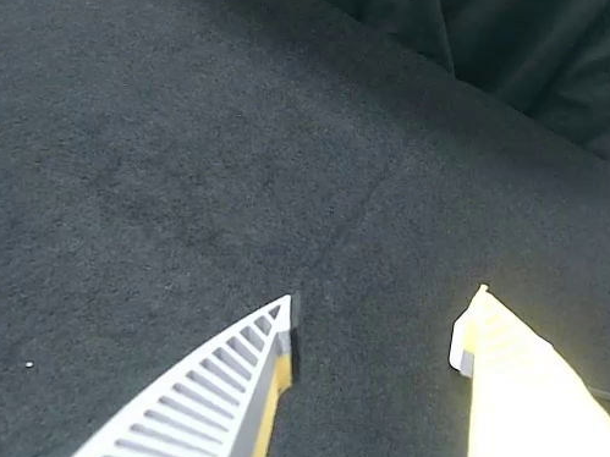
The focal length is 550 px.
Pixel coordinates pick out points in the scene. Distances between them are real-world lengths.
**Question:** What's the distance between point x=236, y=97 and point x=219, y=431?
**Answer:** ~28 centimeters

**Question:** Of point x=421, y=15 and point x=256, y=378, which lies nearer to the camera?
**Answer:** point x=256, y=378

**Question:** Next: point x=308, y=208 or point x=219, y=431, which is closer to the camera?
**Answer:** point x=219, y=431

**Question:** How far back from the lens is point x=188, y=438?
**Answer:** ~9 centimeters

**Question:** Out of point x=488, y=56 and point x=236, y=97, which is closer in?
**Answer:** point x=236, y=97

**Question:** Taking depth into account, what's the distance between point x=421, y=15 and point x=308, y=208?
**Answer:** ~21 centimeters

